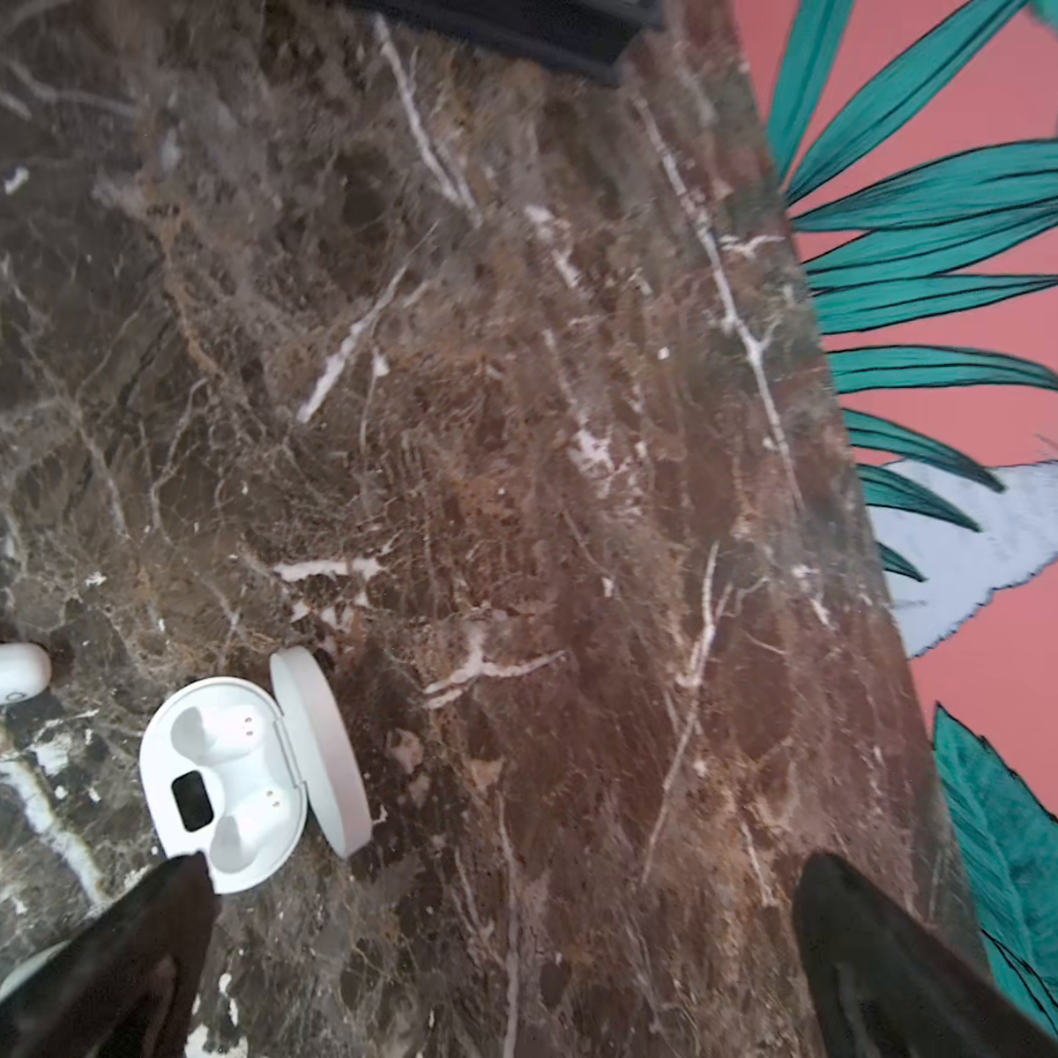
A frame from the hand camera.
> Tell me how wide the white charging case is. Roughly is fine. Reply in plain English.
About 0.06 m across.
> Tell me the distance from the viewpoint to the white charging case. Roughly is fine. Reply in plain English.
Roughly 0.18 m from the viewpoint.
